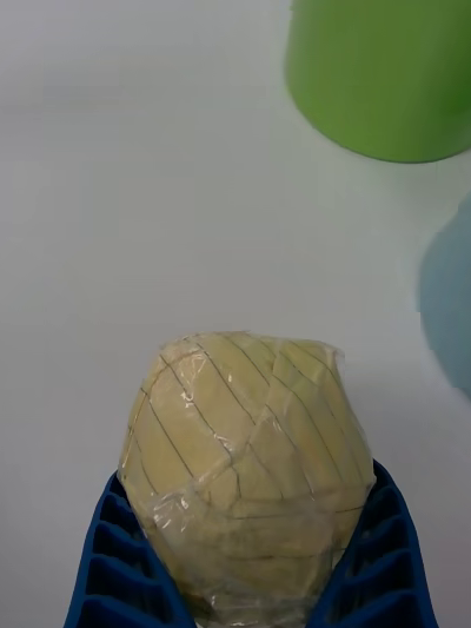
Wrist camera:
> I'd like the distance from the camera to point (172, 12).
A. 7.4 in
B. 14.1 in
B
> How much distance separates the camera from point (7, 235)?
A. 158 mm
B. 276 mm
B
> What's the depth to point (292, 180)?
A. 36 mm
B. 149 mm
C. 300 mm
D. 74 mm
C
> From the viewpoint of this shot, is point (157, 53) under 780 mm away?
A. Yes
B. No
A
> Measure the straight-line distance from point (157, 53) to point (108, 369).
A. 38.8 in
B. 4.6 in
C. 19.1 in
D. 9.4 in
D
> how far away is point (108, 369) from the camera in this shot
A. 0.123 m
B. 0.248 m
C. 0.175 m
B
